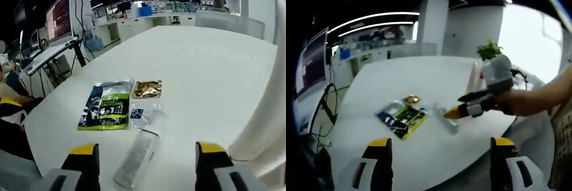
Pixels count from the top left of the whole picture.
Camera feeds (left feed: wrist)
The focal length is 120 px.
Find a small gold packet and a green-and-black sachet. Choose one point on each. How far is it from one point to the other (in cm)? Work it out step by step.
Small gold packet: at (148, 88), depth ≈ 27.5 cm
Green-and-black sachet: at (104, 105), depth ≈ 24.9 cm
Gap across the image ≈ 10.3 cm
Depth gap = 27.5 - 24.9 = 2.6 cm
Distance = sqrt(gap across the image^2 + depth gap^2) = sqrt(10.3^2 + 2.6^2) = 10.6 cm
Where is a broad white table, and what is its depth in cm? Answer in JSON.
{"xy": [205, 62], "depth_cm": 33.6}
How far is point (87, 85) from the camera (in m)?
0.337
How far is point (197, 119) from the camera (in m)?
0.189
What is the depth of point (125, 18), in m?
2.430
